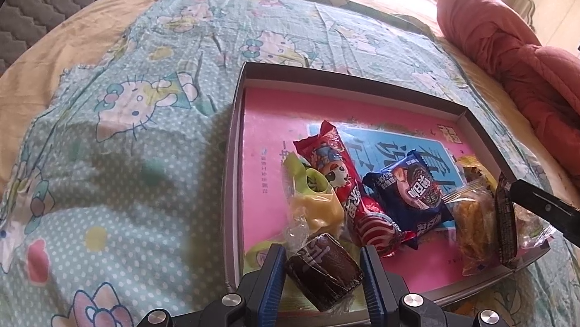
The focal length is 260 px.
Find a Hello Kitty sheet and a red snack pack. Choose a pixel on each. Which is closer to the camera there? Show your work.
Hello Kitty sheet: at (110, 207), depth ≈ 12.8 cm
Red snack pack: at (325, 149), depth ≈ 18.0 cm
Comparison: 12.8 < 18.0
Closer to the camera: Hello Kitty sheet
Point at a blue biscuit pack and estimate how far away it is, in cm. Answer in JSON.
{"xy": [405, 188], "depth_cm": 17.6}
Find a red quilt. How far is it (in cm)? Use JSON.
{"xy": [534, 85], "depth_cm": 54.1}
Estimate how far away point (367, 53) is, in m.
0.38
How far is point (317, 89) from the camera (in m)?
0.26
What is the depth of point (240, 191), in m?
0.17
